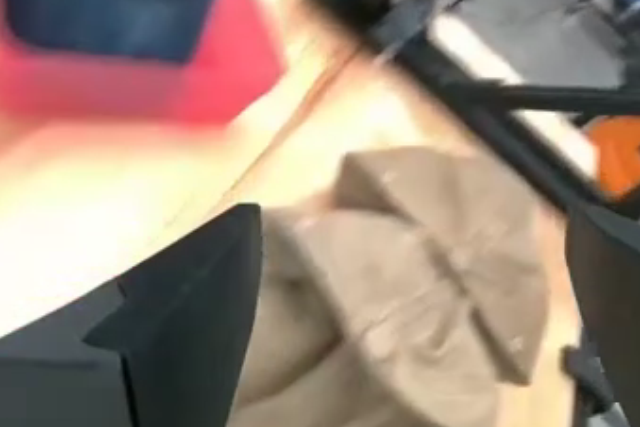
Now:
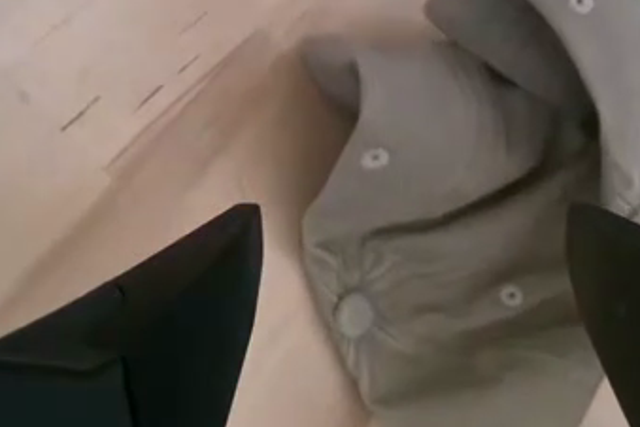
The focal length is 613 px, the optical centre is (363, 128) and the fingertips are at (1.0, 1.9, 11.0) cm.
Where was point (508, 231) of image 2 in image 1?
[330, 387]
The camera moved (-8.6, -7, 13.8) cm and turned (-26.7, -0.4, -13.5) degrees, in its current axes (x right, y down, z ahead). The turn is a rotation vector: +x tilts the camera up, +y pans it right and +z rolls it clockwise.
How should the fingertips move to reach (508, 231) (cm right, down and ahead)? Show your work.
In image 1: (330, 387)
Lens distortion: small
With the camera's turn undone = (330, 387) rotated by (26.7, 0.4, 13.5) degrees = (314, 77)
Parallax in x = 314 - 508 = -194 px
Pixels from centre = 314 - 363 = -49 px
Depth = (focal length * move right - pixels from centre * move ahead) / parallax = (613 * (-8.6) - (-49) * 13.8) / (-194) = (-5271.8 - (-676.2)) / (-194) = -4595.6 / (-194) = 23.7 cm
Right of the camera = (x - centre x) * depth / focal length = (508 - 363) * 23.7 / 613 = 5.6 cm
Down from the camera = (y - centre y) * depth / focal length = (231 - 128) * 23.7 / 613 = 4.0 cm
Offset = (right, down, depth) - fingertips = (5.6, 4.0, 23.7) - (1.0, 1.9, 11.0) = (4.6, 2.1, 12.7) cm
Between the fingers? no
